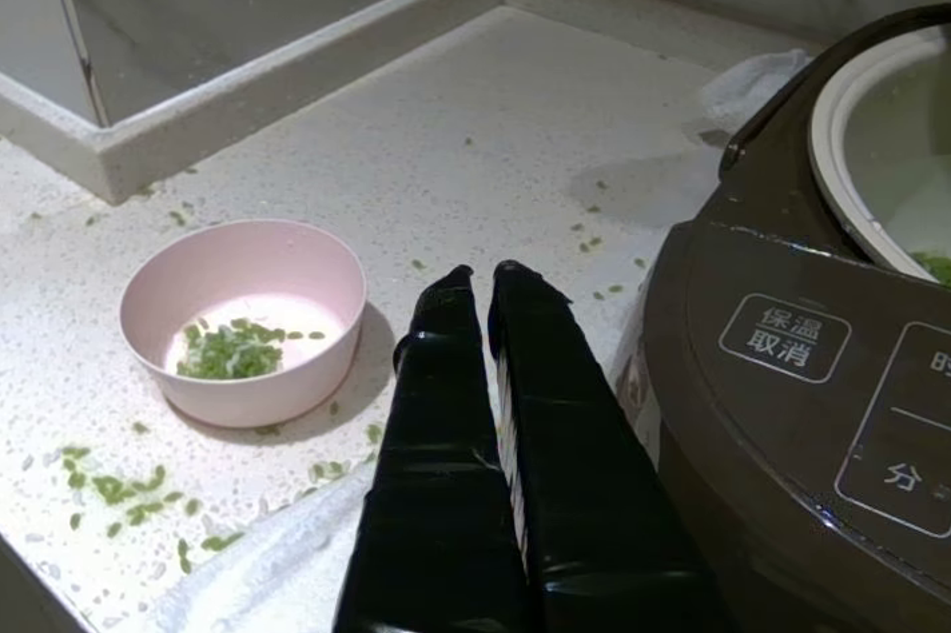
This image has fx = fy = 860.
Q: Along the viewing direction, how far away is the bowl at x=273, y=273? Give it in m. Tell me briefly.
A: The range from the camera to the bowl at x=273, y=273 is 0.462m.
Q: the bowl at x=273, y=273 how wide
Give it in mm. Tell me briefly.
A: The real-world width of the bowl at x=273, y=273 is close to 115mm.
